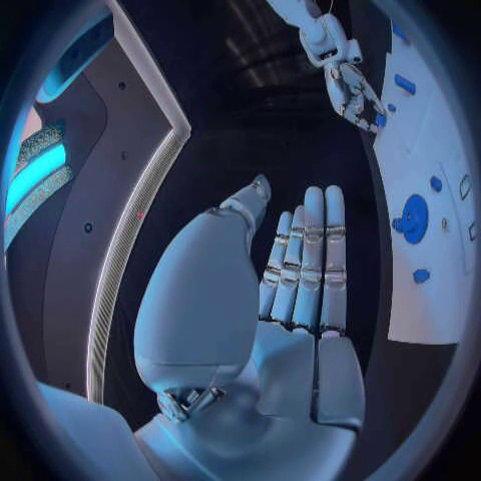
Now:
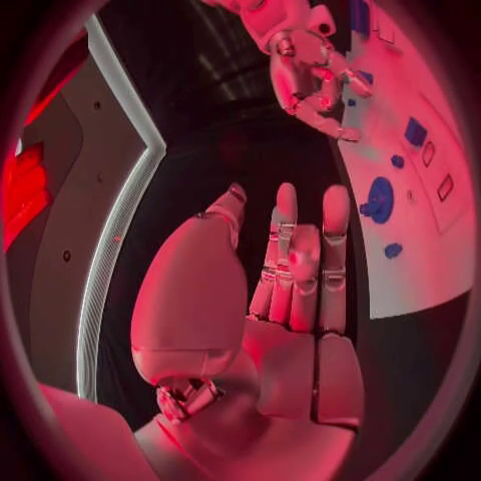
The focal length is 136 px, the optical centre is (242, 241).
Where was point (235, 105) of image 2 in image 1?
[262, 92]
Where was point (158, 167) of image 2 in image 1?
[183, 148]
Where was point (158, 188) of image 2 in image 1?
[182, 170]
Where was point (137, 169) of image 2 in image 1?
[161, 150]
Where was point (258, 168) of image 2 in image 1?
[284, 159]
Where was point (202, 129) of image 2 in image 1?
[228, 114]
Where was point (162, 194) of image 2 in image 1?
[185, 176]
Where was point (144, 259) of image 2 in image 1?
[164, 238]
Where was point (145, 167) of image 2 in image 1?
[169, 148]
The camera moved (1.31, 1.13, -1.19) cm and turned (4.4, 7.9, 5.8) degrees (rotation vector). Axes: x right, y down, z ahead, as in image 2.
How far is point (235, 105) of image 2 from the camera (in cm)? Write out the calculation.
In image 1: (262, 92)
Lens distortion: too large to triangulate
Depth ≈ 116.2 cm
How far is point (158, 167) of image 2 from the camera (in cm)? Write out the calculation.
In image 1: (183, 148)
Lens distortion: too large to triangulate
Depth ≈ 131.7 cm
